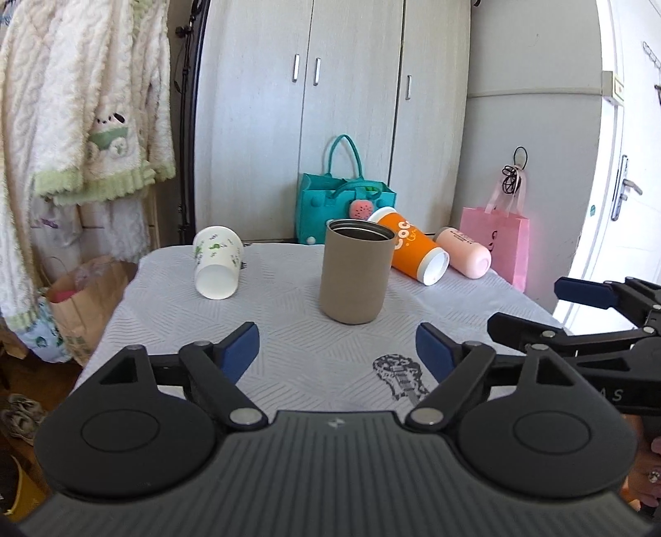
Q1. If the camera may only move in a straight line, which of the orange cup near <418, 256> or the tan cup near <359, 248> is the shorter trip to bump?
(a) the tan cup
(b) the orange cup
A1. (a)

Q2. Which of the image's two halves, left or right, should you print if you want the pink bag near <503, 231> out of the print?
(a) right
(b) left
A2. (b)

